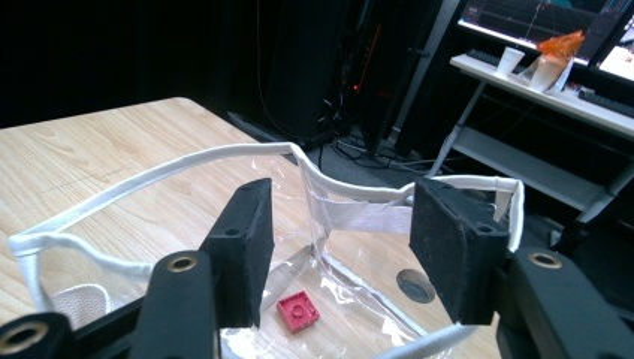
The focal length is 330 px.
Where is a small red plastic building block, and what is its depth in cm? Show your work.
Location: (296, 308)
Endpoints: (289, 296), (306, 325)
Span in pixels = √((306 − 289)² + (325 − 296)²) = 34 px
True span ≈ 3.2 cm
Distance = focal length × true span / span in pixels = 330 × 3.2 / 34 = 31.1 cm
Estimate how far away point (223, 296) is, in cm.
7.1
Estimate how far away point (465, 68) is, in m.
1.293
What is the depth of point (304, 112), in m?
1.653
